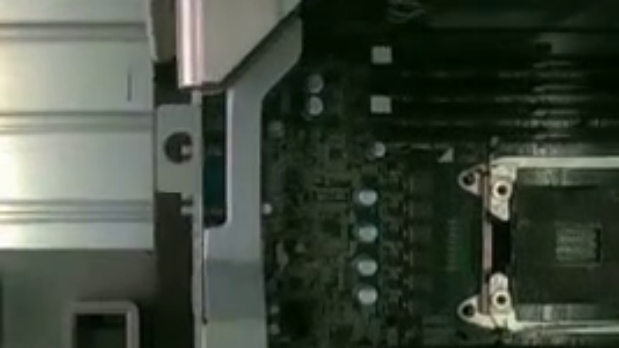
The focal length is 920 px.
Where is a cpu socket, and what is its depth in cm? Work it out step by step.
Location: (573, 226)
Edges: (565, 329), (569, 158)
Size in the image = √((569 − 565)² + (329 − 158)²) = 171 px
True size ≈ 7.4 cm
Distance = focal length × true size ÷ size in the image = 920 × 7.4 ÷ 171 = 39.8 cm
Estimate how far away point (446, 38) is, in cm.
39.0
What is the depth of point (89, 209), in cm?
40.7
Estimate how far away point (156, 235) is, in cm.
39.1
